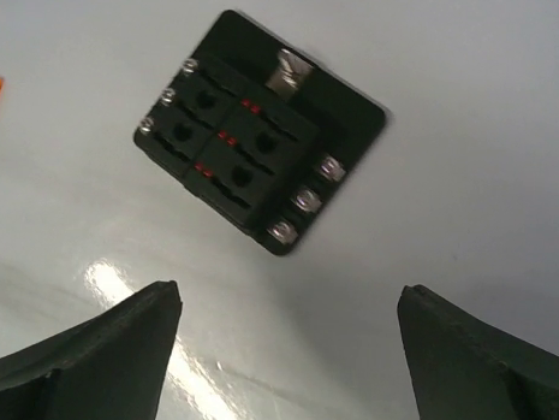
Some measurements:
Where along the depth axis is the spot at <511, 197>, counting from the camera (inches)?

The camera is separated from the spot at <511, 197> by 6.8 inches.

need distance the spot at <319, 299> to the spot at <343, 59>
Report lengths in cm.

The real-world distance between the spot at <319, 299> and the spot at <343, 59> is approximately 9.7 centimetres.

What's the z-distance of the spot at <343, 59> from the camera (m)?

Seen from the camera, the spot at <343, 59> lies at a depth of 0.194 metres.

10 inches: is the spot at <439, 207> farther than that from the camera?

No.

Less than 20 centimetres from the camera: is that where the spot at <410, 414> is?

Yes.

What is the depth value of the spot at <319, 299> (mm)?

The z-distance from the camera to the spot at <319, 299> is 183 millimetres.

